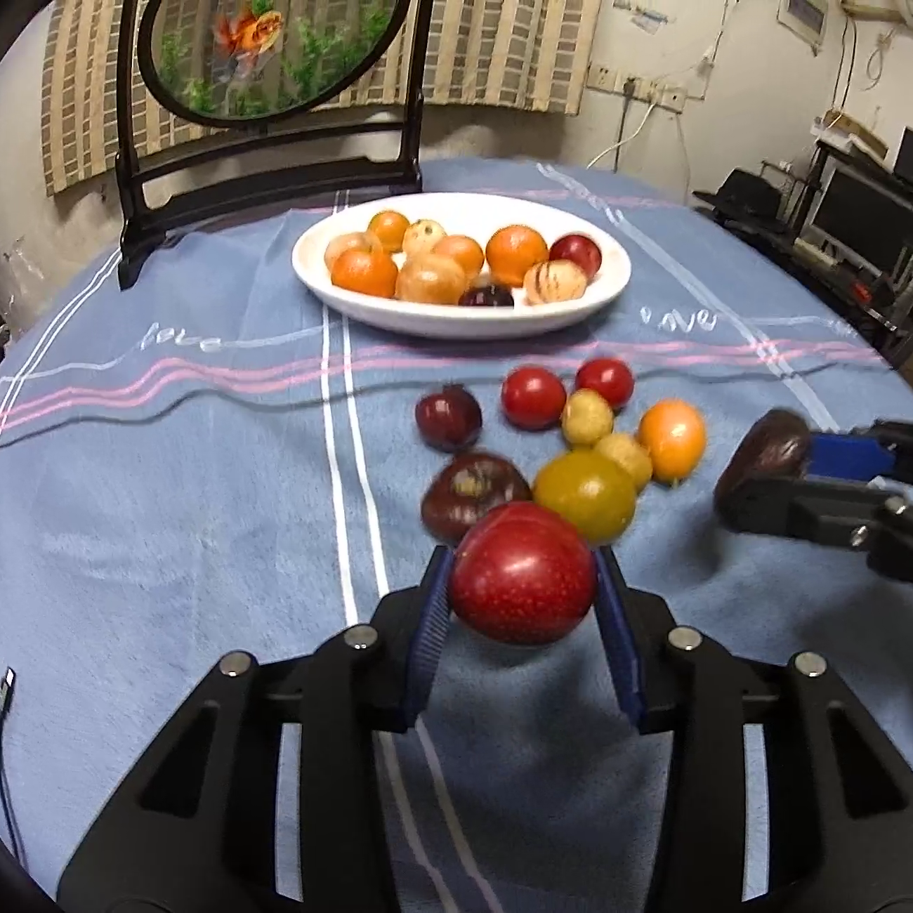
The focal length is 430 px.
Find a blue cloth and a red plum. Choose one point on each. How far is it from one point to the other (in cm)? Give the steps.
Blue cloth: pixel (169, 506), depth: about 14.5 cm
Red plum: pixel (521, 573), depth: about 9.4 cm
Difference in the image plane: about 15.8 cm
Depth difference = 14.5 - 9.4 = 5.1 cm
Distance = sqrt(difference in the image plane^2 + depth difference^2) = sqrt(15.8^2 + 5.1^2) = 16.6 cm
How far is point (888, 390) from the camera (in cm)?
30.7
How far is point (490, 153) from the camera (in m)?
0.96
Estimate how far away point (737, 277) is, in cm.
40.0
